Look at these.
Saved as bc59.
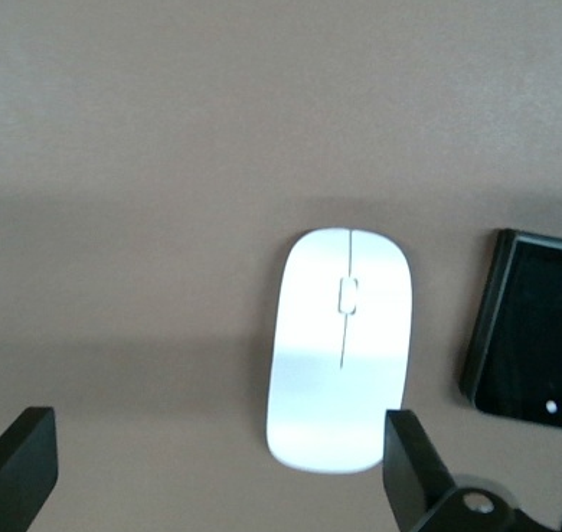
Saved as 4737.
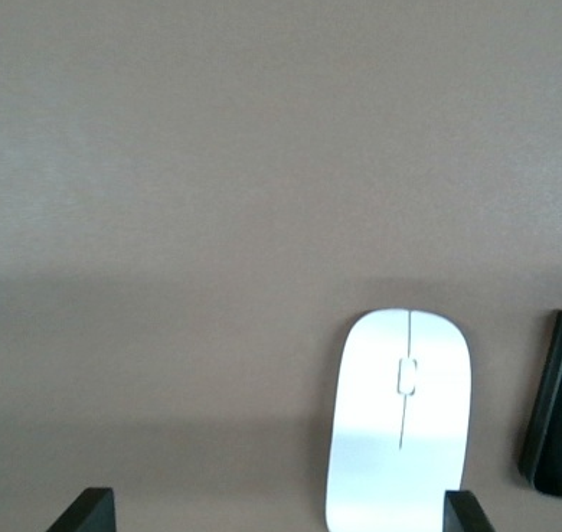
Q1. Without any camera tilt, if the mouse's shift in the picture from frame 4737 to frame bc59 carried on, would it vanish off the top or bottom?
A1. top

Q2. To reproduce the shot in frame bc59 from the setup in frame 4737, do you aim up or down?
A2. down

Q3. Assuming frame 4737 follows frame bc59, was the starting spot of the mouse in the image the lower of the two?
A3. no

